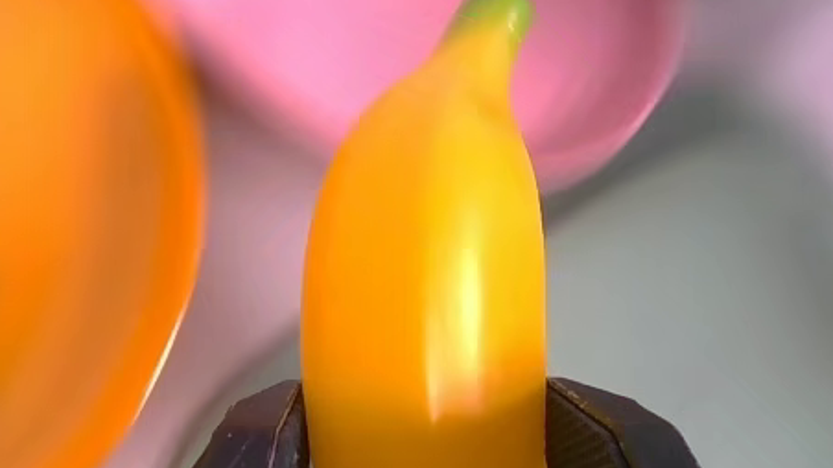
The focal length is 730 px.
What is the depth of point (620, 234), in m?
0.229
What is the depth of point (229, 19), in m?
0.191
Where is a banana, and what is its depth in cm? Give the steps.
Location: (422, 282)
Edge pixels: (307, 405), (543, 380)
Size in pixels = √((543 − 307)² + (405 − 380)²) = 237 px
Physical size ≈ 3.2 cm
Distance from the camera = focal length × physical size / size in pixels = 730 × 3.2 / 237 = 9.9 cm
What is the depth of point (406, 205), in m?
0.095
